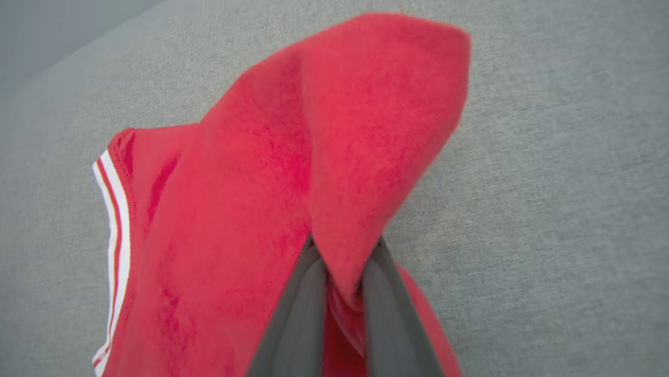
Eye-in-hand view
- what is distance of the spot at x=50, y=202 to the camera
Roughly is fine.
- In this image, the depth of the spot at x=50, y=202 is roughly 206 millimetres.
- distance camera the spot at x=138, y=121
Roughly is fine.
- In this image, the depth of the spot at x=138, y=121 is roughly 200 millimetres.
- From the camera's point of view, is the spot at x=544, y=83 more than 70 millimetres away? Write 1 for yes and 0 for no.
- 1
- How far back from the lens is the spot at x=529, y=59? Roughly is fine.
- The range from the camera to the spot at x=529, y=59 is 147 millimetres.
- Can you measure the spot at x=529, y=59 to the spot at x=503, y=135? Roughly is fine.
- As the crow flies, the spot at x=529, y=59 to the spot at x=503, y=135 is 52 millimetres.
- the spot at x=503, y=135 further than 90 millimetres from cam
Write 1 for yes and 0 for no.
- 1
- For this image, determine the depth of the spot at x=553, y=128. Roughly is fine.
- Looking through the camera, the spot at x=553, y=128 is about 135 millimetres away.
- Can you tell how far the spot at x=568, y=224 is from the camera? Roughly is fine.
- Along the camera's viewing axis, the spot at x=568, y=224 is 123 millimetres out.
